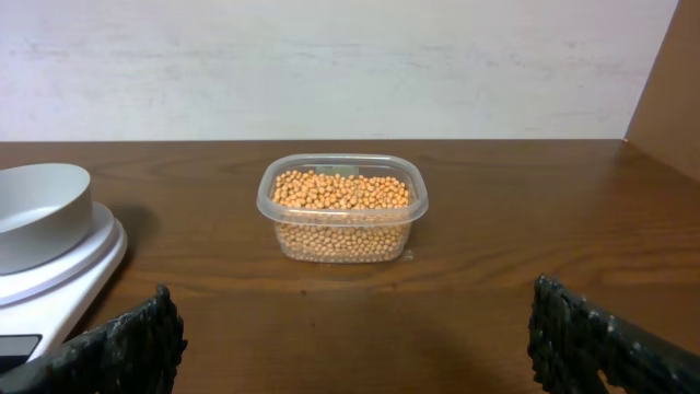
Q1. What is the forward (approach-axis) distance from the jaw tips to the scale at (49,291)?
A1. Approx. 5.7 in.

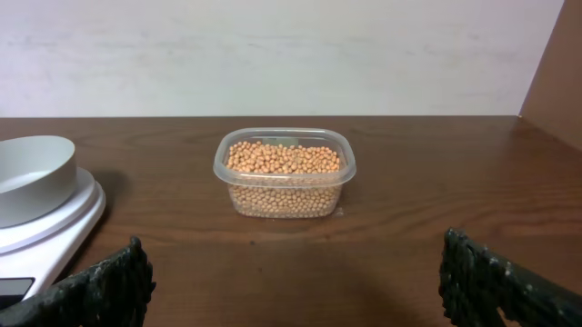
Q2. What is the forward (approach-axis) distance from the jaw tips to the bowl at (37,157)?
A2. Approx. 8.7 in.

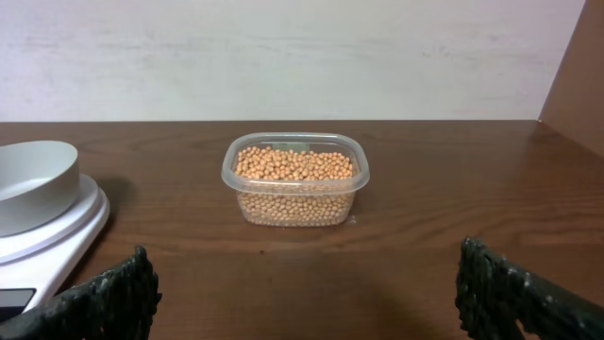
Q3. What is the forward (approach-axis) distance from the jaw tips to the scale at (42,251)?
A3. Approx. 5.8 in.

